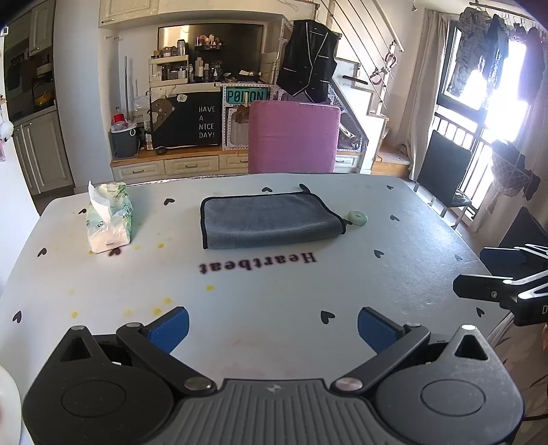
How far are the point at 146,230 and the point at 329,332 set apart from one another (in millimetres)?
419

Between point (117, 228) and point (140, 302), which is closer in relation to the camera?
point (140, 302)

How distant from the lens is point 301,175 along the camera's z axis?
0.748 metres

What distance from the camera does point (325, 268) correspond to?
474 millimetres

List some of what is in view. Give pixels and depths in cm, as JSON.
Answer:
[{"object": "small pale green disc", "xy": [357, 217], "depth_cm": 58.9}, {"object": "grey microfibre towel", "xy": [271, 221], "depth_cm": 54.6}, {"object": "bench", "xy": [274, 284], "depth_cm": 43.6}]

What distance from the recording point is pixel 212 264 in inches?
17.90

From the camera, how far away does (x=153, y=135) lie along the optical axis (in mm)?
1860

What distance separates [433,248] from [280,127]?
61.86 inches

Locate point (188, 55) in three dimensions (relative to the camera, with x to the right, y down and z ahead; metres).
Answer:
(-0.664, -1.523, 1.500)

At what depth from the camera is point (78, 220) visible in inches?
19.84

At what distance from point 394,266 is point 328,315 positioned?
8.11 inches

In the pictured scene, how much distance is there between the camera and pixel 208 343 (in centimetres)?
34.2

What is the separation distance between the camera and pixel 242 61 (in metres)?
1.857

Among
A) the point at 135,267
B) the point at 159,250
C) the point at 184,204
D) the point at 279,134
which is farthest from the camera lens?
the point at 279,134

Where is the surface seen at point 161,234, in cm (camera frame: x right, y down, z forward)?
(-23.3, -3.1, 50.0)

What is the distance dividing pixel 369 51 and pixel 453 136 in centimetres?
136.7

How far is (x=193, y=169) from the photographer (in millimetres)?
2081

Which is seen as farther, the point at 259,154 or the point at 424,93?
the point at 424,93
